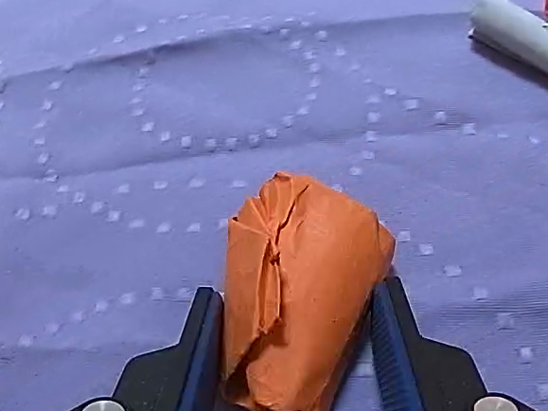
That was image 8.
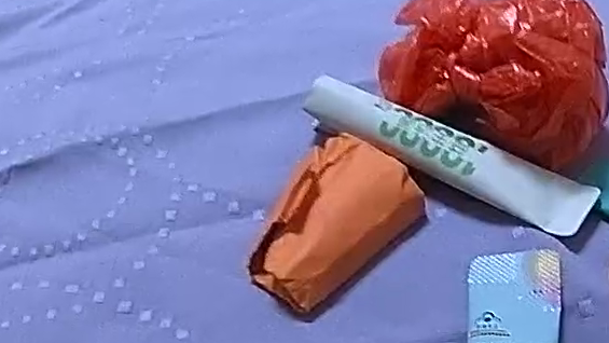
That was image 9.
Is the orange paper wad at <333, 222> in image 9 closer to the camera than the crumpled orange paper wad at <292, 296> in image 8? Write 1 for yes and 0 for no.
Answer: 0
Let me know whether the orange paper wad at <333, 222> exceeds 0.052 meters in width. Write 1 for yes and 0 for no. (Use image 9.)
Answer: 0
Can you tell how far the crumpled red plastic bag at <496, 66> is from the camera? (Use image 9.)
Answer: 0.187 meters
